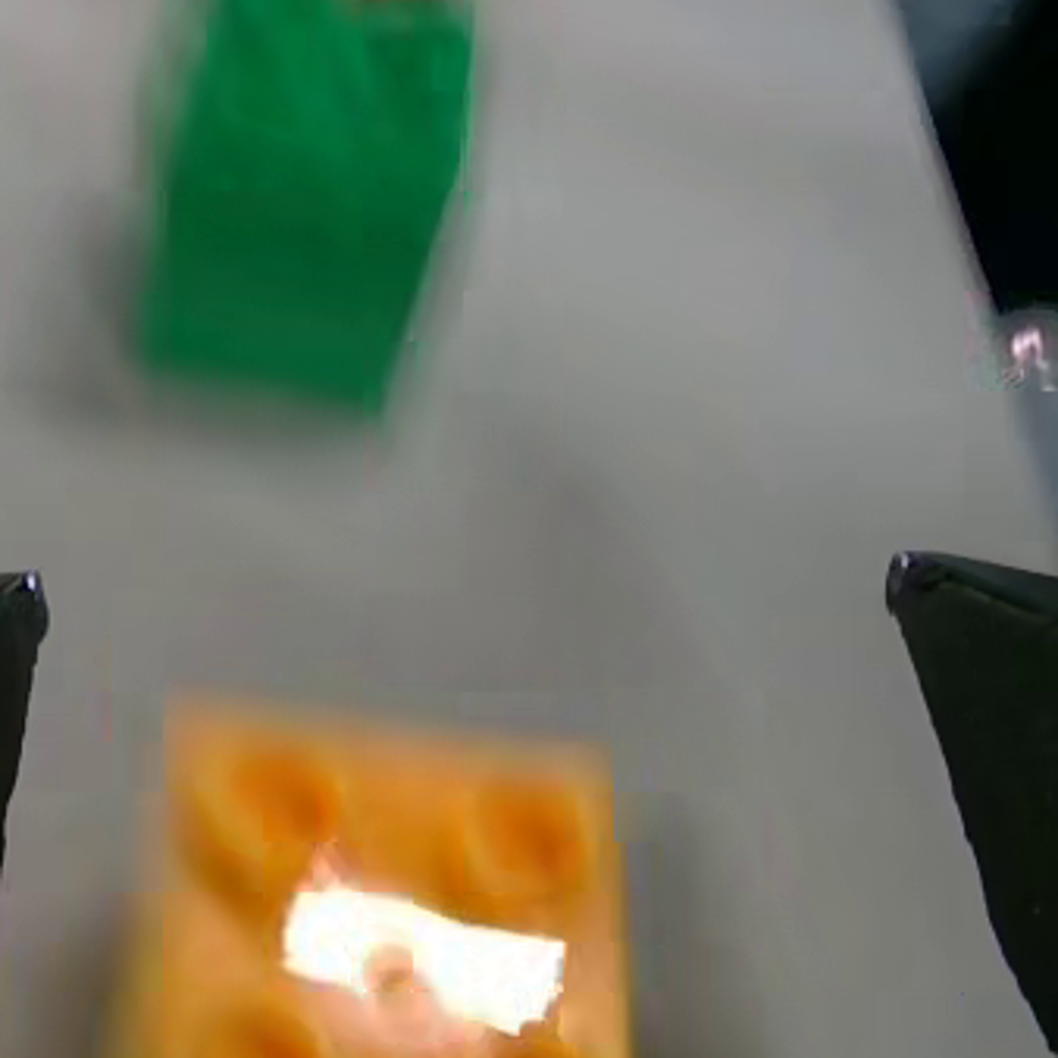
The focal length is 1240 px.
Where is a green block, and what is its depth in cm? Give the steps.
Location: (311, 133)
Edges: (158, 140), (451, 194)
Span in the image = sqrt((451 - 158)^2 + (194 - 140)^2) = 298 px
True span: about 2.9 cm
Depth = focal length * true span / span in the image = 1240 * 2.9 / 298 = 12.1 cm
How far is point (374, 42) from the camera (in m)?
0.128
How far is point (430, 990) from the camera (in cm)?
8.7
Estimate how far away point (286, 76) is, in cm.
12.3
